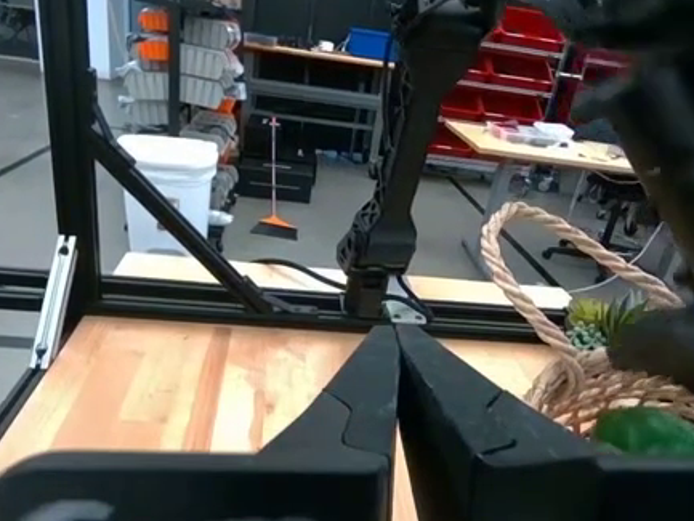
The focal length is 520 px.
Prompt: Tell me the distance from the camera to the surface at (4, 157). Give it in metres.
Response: Around 3.32m

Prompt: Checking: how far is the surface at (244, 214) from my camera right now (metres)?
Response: Around 3.24m

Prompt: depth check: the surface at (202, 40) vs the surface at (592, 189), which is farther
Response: The surface at (592, 189)

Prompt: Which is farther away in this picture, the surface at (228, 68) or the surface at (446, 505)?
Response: The surface at (228, 68)

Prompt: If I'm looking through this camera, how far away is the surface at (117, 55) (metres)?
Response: Around 4.24m

